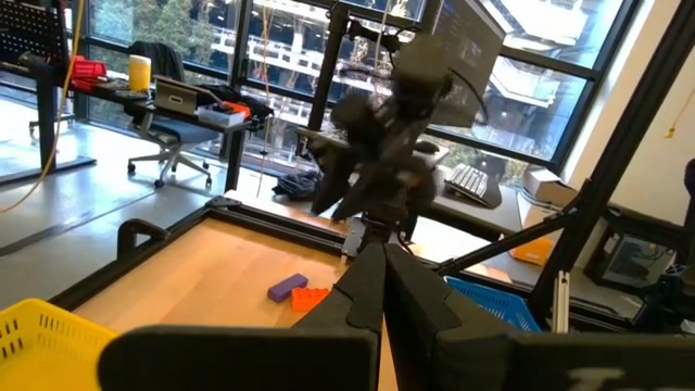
The estimated depth of pixel (544,78) from the camera is 11.1ft.
The estimated depth of pixel (240,189) from the camera is 10.1ft.
Taking pixel (382,228) as the reference, pixel (72,137) is farther away by 8.5ft.
